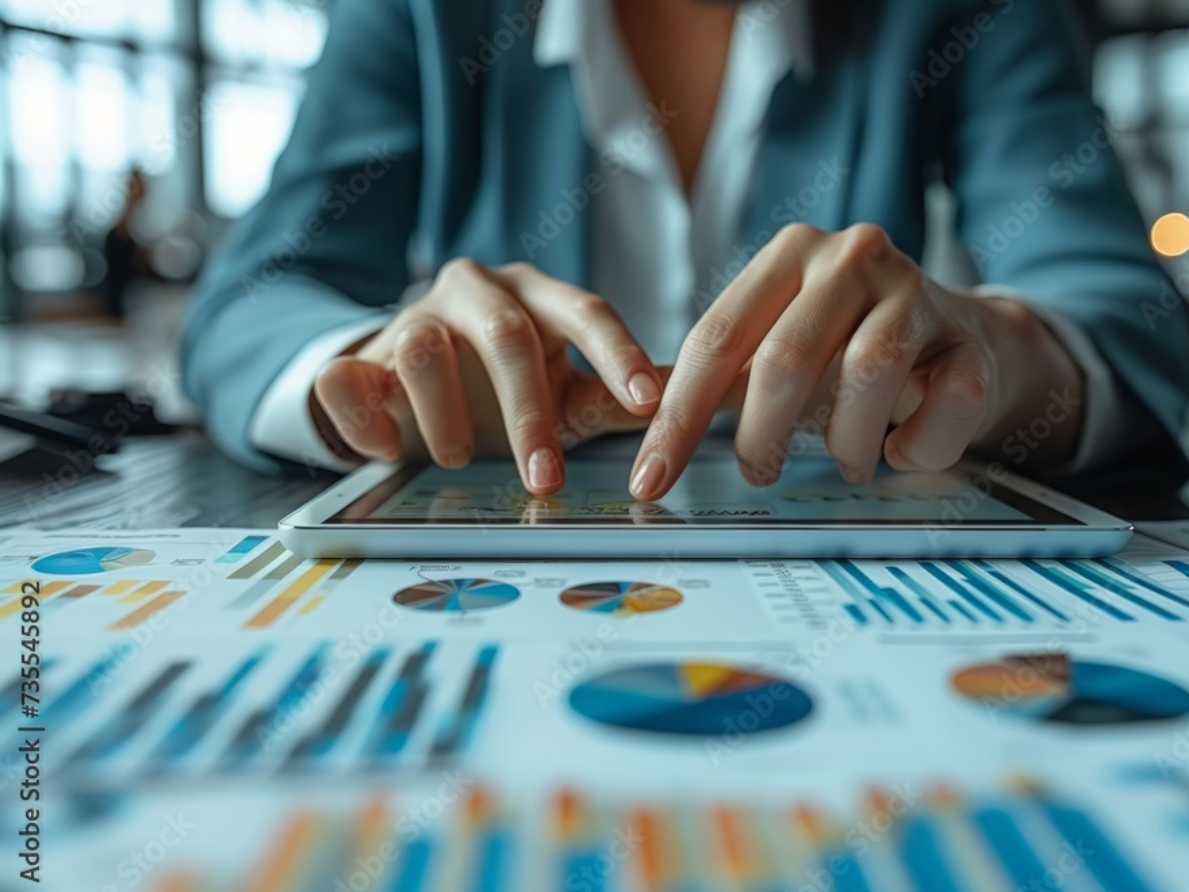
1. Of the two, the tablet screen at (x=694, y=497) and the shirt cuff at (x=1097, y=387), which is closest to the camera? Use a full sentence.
The tablet screen at (x=694, y=497) and the shirt cuff at (x=1097, y=387) differ in depth, and the closer of them is the tablet screen.
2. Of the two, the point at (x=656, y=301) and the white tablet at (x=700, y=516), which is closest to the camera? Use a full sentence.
The point at (x=656, y=301) and the white tablet at (x=700, y=516) differ in depth, and the closer of them is the white tablet at (x=700, y=516).
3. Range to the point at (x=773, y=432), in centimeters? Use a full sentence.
From where the picture was taken, the point at (x=773, y=432) is about 41.1 centimeters away.
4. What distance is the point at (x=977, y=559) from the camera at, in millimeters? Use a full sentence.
Seen from the camera, the point at (x=977, y=559) lies at a depth of 389 millimeters.
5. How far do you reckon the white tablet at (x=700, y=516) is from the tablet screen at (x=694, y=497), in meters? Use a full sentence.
The white tablet at (x=700, y=516) and the tablet screen at (x=694, y=497) are 0.032 meters apart.
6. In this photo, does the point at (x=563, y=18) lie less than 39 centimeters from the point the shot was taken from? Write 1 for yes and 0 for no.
0
